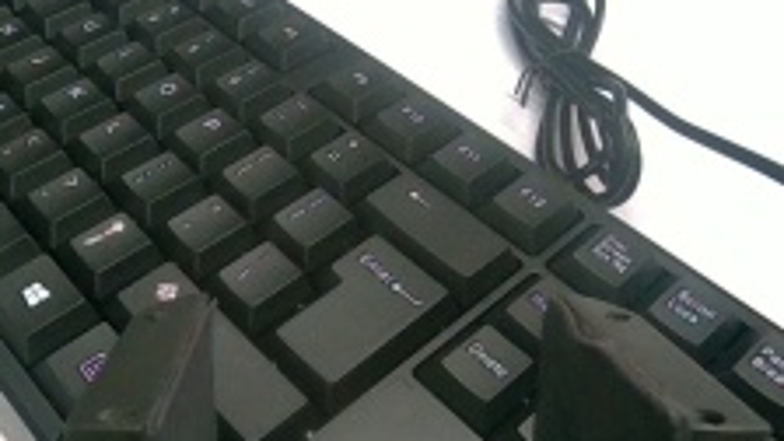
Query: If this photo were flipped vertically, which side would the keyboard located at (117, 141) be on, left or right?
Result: left
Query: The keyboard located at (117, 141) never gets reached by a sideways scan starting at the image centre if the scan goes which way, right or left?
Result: right
